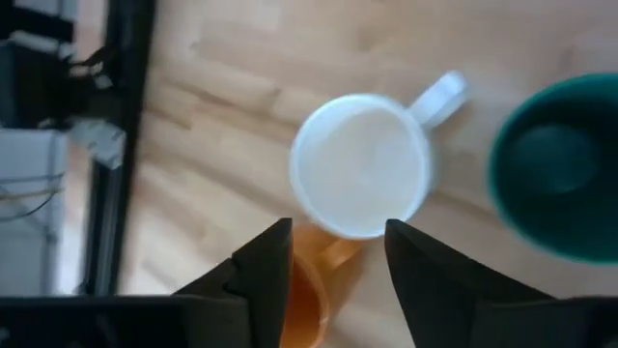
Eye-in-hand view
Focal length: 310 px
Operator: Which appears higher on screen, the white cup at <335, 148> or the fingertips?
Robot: In the image, the white cup at <335, 148> appears higher than the fingertips.
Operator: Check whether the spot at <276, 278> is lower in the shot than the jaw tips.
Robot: Yes.
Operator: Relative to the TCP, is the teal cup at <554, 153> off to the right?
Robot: yes
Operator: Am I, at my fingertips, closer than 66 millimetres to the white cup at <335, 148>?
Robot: no
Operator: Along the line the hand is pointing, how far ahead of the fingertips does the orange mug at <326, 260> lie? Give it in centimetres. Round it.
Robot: About 8 centimetres.
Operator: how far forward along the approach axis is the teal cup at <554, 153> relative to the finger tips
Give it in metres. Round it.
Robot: About 0.11 metres, forward only.
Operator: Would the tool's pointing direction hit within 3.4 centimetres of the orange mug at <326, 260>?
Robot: no
